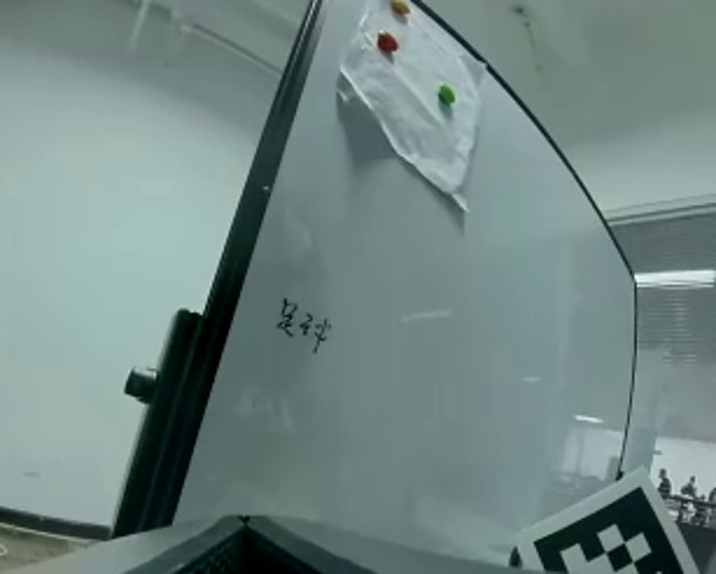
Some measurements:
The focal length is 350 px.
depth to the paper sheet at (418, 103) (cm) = 42.5
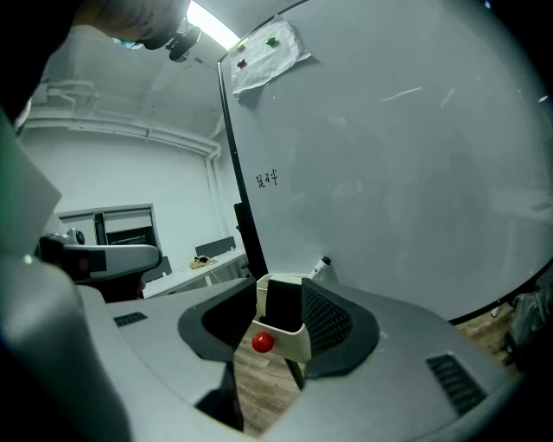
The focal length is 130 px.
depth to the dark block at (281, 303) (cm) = 16.0
